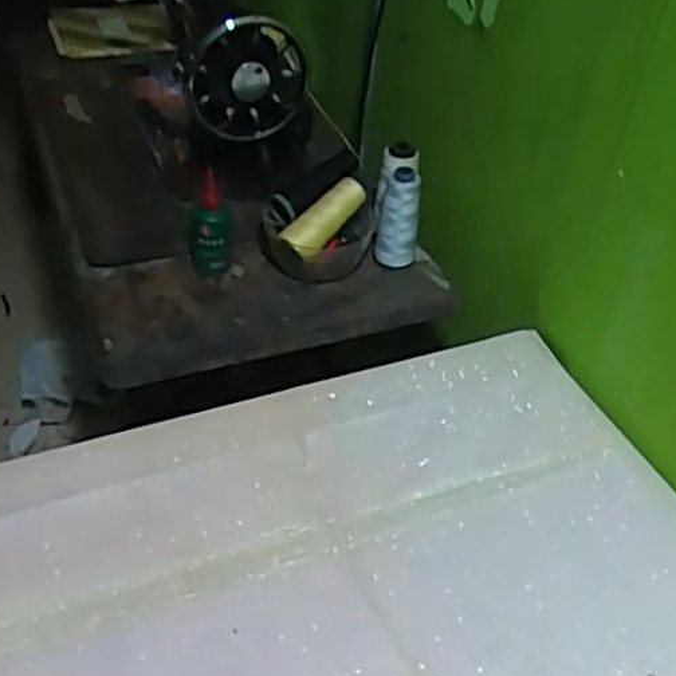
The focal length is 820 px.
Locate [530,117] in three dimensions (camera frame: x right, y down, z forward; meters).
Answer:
(0.181, -0.207, 0.770)

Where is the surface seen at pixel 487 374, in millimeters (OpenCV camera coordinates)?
(140, 35, 769)

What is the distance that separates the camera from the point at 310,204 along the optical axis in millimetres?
845

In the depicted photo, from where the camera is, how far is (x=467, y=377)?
0.764 meters

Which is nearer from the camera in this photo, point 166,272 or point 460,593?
point 460,593

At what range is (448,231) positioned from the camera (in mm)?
895

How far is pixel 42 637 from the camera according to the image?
0.569m

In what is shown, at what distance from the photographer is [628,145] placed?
0.655 metres

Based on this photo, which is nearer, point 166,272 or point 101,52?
point 166,272

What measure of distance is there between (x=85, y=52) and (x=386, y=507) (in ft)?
2.605

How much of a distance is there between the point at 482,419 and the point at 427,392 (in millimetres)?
56

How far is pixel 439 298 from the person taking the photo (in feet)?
2.843

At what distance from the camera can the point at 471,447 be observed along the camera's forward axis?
0.707 meters

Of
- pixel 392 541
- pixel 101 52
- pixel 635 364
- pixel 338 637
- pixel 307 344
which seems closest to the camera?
pixel 338 637

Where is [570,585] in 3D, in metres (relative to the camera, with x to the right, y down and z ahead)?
(0.176, 0.187, 0.620)

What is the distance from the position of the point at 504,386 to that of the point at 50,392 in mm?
1100

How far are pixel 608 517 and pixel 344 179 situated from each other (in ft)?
1.395

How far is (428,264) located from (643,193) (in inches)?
11.39

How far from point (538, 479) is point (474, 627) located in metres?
0.158

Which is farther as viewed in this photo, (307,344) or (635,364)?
(307,344)

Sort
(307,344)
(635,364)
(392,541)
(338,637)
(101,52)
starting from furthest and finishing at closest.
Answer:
(101,52)
(307,344)
(635,364)
(392,541)
(338,637)

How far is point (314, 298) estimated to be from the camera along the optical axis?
2.831 feet

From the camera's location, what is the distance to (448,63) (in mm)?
868
